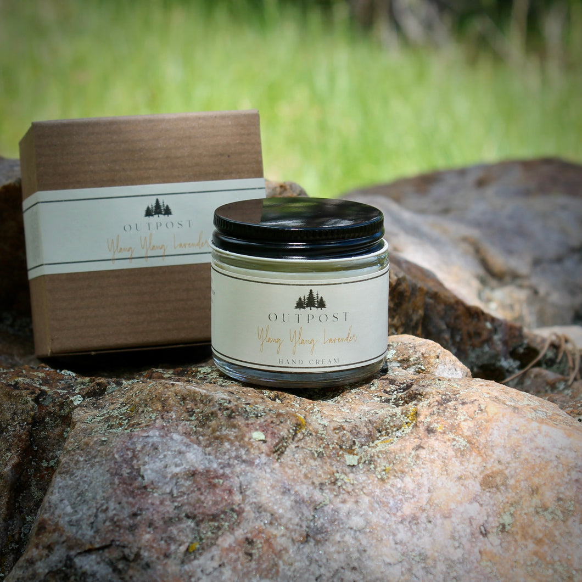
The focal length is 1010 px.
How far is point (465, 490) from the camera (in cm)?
30.2
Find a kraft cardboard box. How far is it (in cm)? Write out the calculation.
Pixel: (129, 224)
Edges: (42, 357), (197, 114)
Size in pixels = sqrt((197 - 42)**2 + (357 - 114)**2) = 288 px
Real size ~ 11.2 cm
Distance = focal length * real size / size in pixels = 1010 * 11.2 / 288 = 39.3 cm
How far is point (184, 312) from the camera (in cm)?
39.5
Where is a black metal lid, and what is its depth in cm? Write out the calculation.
Pixel: (298, 227)
Edges: (216, 227), (384, 229)
Size in pixels = sqrt((384 - 216)**2 + (229 - 227)**2) = 168 px
Real size ~ 5.5 cm
Distance = focal length * real size / size in pixels = 1010 * 5.5 / 168 = 33.1 cm
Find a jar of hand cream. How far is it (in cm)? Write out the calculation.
Pixel: (300, 292)
Edges: (291, 197), (307, 386)
Size in pixels = sqrt((307 - 291)**2 + (386 - 197)**2) = 190 px
Real size ~ 6.3 cm
Distance = focal length * real size / size in pixels = 1010 * 6.3 / 190 = 33.5 cm
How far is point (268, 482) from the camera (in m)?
0.299
